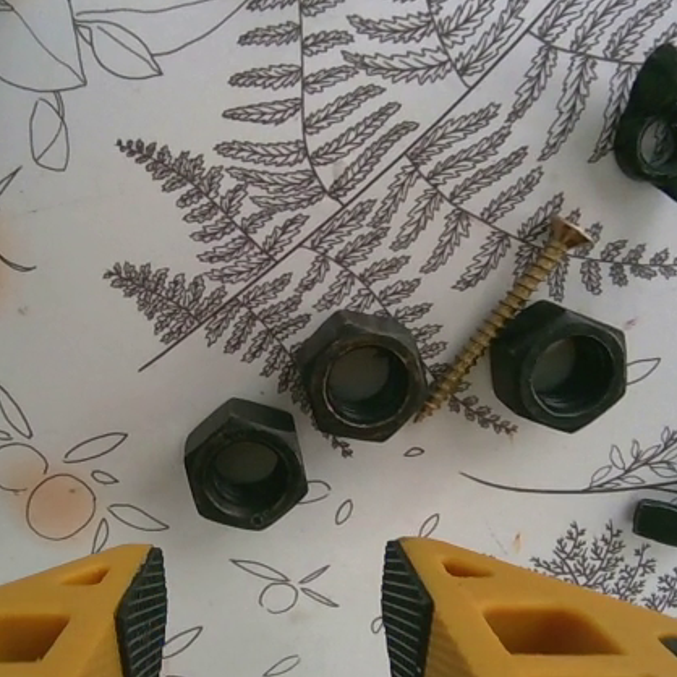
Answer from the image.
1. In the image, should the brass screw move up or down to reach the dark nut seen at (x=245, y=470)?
down
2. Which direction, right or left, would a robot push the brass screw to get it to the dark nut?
left
